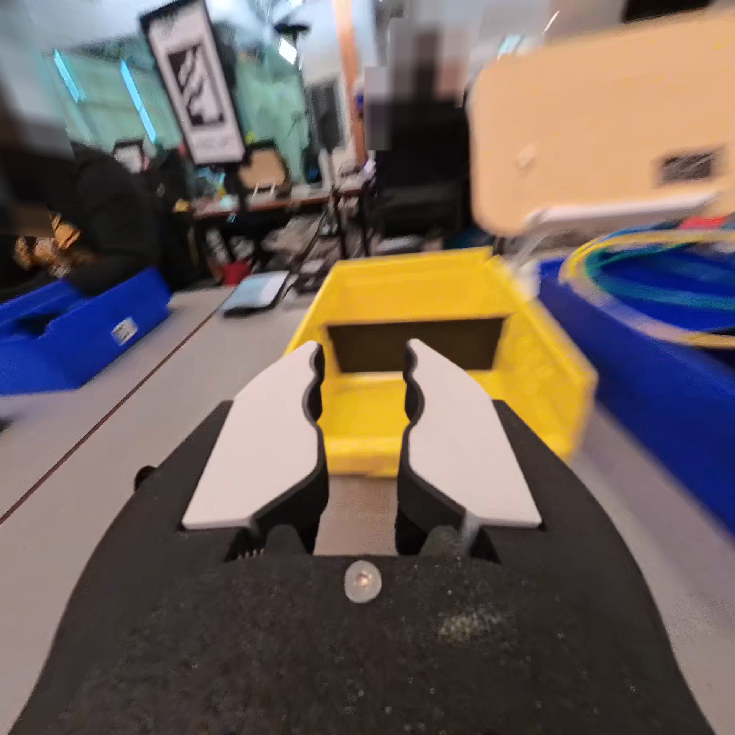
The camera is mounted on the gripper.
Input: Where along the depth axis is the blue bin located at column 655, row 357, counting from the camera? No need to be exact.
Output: roughly 219 mm
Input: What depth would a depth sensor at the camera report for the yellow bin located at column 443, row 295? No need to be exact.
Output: roughly 442 mm
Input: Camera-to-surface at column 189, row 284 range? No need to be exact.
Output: roughly 1040 mm
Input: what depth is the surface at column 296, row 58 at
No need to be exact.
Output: roughly 4467 mm
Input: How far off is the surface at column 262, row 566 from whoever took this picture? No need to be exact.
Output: roughly 51 mm
